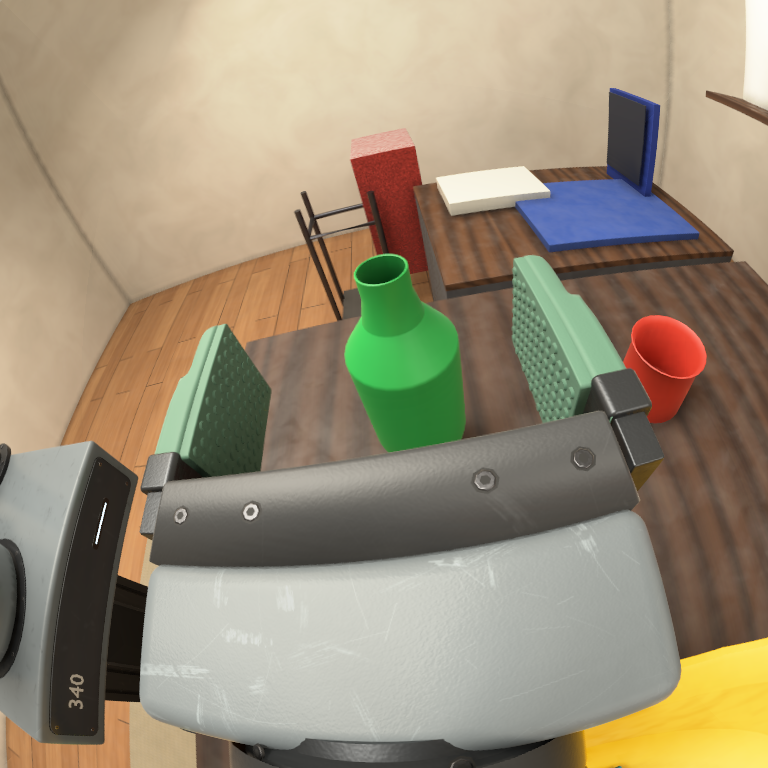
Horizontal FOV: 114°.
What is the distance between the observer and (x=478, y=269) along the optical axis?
820 mm

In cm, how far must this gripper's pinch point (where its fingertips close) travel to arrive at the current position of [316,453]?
33.5

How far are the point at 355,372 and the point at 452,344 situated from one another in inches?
2.91

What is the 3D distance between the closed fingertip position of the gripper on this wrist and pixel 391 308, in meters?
0.12

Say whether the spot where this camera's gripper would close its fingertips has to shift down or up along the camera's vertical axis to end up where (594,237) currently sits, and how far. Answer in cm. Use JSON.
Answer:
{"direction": "up", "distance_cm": 33.4}

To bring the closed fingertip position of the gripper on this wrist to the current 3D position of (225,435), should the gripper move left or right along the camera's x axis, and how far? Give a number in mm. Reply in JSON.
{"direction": "left", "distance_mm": 45}

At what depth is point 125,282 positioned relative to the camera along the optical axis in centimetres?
238.3

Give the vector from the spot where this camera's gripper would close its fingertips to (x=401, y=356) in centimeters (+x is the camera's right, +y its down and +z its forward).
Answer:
(1.5, 0.0, 13.1)

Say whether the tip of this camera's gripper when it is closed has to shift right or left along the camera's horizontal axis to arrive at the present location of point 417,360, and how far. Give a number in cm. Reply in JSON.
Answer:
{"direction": "right", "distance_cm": 2.6}

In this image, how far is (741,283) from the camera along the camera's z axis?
0.45 m

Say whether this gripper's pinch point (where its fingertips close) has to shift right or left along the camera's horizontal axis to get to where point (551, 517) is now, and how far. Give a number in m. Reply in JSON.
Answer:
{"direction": "right", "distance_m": 0.029}

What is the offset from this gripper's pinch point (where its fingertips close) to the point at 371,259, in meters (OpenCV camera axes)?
(-0.006, -0.067, 0.123)

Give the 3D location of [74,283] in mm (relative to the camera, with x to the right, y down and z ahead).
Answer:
(-2084, -677, 1944)

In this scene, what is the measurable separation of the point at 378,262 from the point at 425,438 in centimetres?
14.9

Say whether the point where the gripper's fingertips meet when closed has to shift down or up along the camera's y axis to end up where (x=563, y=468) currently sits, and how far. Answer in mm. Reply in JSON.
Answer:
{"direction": "down", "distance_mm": 33}

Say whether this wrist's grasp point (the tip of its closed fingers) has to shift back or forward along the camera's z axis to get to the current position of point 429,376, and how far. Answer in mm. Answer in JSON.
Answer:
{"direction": "forward", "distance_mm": 136}

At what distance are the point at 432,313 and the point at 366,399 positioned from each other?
8.3cm

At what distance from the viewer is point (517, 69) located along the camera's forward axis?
4.931 ft

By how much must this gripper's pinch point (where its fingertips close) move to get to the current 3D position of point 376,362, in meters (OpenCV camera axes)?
(-0.002, 0.003, 0.137)

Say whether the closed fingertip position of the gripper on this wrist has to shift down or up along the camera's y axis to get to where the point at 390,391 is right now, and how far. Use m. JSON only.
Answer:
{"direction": "down", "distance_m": 0.024}
